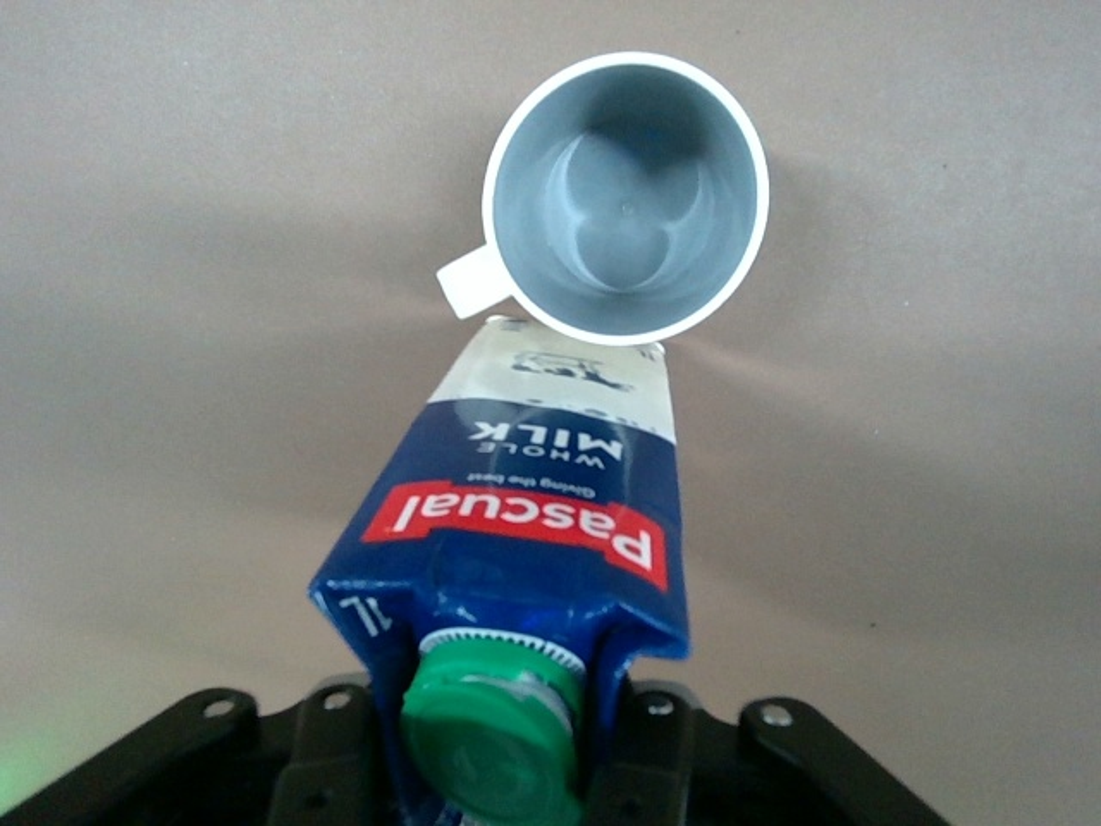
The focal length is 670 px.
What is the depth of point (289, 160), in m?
0.289
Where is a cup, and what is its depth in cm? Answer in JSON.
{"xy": [625, 197], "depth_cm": 27.4}
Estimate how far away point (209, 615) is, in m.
0.370
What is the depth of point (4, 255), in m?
0.321
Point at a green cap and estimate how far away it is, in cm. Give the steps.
Pixel: (491, 709)
Opposite edges: (401, 730), (572, 730)
Size in pixels = 572 − 401 = 171 px
Actual size ≈ 2.9 cm
Distance = focal length × actual size ÷ size in pixels = 670 × 2.9 ÷ 171 = 11.4 cm
